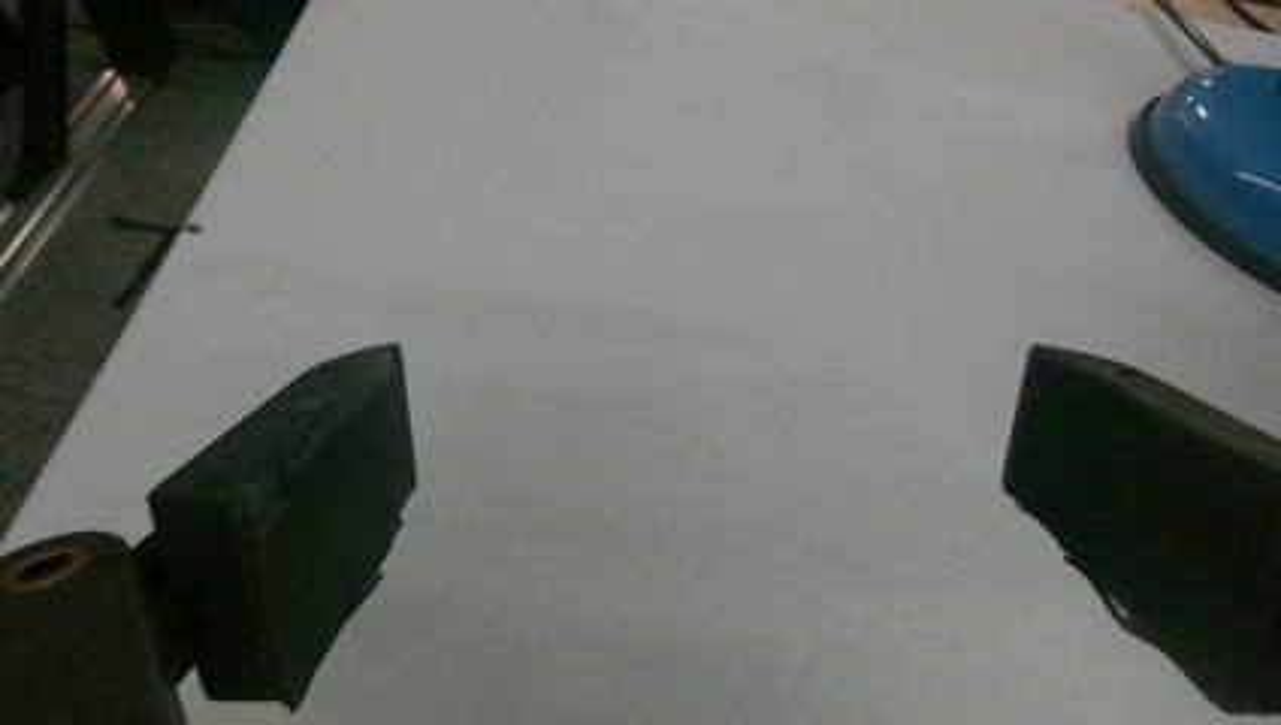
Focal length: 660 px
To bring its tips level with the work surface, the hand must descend 45 millimetres.
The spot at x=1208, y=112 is 24 millimetres above the work surface.
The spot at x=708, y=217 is 0 millimetres above the work surface.
